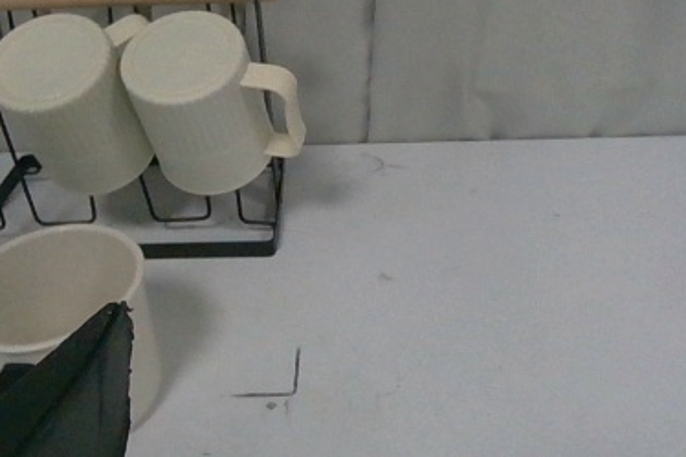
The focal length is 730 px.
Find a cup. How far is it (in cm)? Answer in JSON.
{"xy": [195, 87], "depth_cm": 41.2}
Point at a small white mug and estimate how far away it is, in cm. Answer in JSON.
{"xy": [52, 74], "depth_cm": 41.8}
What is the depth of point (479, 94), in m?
0.599
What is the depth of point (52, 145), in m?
0.438
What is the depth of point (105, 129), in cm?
43.8
